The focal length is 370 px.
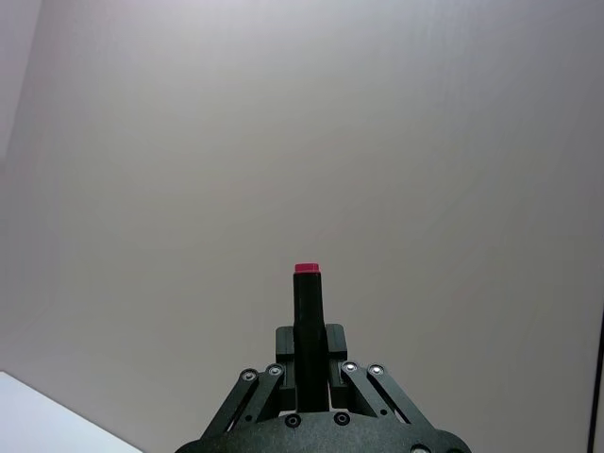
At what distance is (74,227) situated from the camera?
1.968 feet

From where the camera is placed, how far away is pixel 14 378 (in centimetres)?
59.1

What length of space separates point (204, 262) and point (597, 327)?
0.411m

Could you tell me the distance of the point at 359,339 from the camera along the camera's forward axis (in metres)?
0.387

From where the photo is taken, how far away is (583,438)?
0.979 ft

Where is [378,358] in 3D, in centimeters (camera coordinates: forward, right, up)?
(37.6, 8.1, -13.3)

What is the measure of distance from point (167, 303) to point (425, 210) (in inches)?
13.83

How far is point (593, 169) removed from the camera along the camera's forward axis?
312 millimetres

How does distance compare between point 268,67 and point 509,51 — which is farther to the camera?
point 268,67

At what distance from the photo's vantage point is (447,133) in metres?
0.370

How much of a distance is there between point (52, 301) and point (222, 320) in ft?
1.116

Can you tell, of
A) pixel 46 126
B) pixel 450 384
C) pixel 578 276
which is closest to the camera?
pixel 578 276

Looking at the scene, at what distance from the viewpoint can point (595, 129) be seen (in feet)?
1.030

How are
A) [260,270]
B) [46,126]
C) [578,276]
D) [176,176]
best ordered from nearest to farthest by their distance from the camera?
1. [578,276]
2. [260,270]
3. [176,176]
4. [46,126]

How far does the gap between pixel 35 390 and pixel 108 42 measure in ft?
1.890

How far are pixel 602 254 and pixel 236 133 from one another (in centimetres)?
40.4

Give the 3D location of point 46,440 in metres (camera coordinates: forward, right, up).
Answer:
(0.470, -0.322, -0.272)

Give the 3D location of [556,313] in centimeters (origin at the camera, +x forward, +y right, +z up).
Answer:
(31.5, 21.9, -7.4)

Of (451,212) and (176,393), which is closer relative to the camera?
(451,212)

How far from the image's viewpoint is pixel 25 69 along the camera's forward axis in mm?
686

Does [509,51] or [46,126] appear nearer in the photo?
[509,51]

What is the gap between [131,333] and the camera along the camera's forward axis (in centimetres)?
52.3

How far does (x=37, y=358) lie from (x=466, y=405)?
64.5 centimetres
